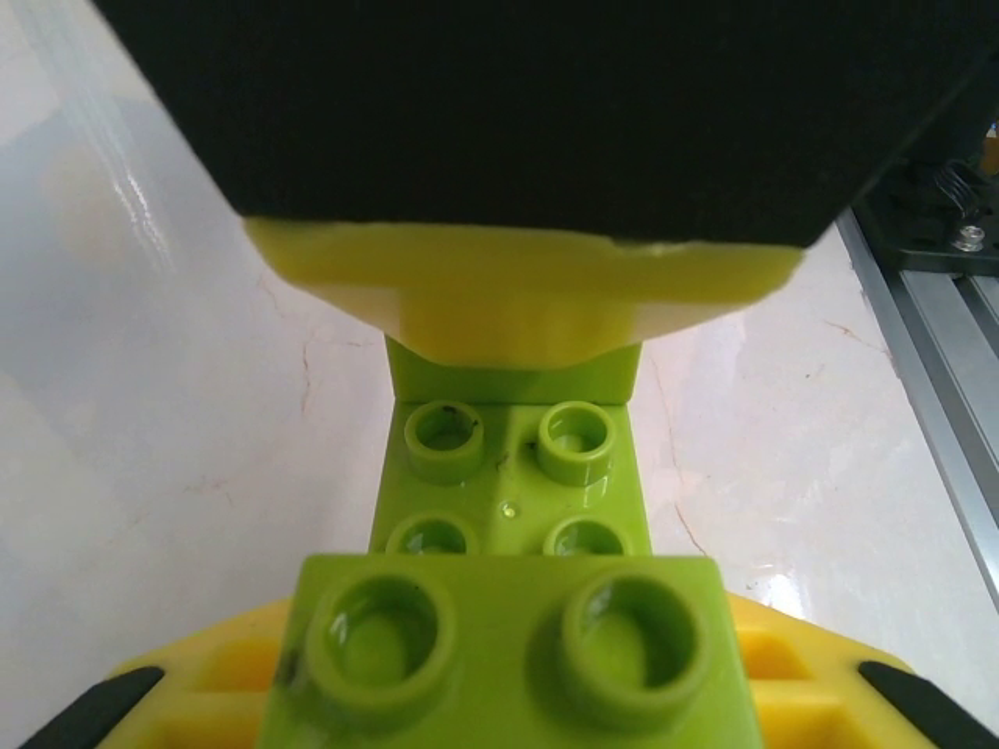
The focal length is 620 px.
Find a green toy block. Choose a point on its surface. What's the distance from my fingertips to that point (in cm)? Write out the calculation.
Where the fingertips would meet: at (510, 601), depth ~ 9.4 cm
Green toy block: at (479, 479), depth ~ 7.3 cm
Ahead = object depth - fingertip depth = 7.3 - 9.4 = -2.1 cm
Right of the fingertips ~ -0.4 cm
Down from the fingertips ~ -2.2 cm
Distance = sqrt(ahead**2 + right**2 + down**2) = sqrt((-2.1)**2 + (-0.4)**2 + (-2.2)**2) = 3.1 cm
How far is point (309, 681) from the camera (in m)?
0.045
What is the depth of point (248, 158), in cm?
3.5
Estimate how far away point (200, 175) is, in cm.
34.3
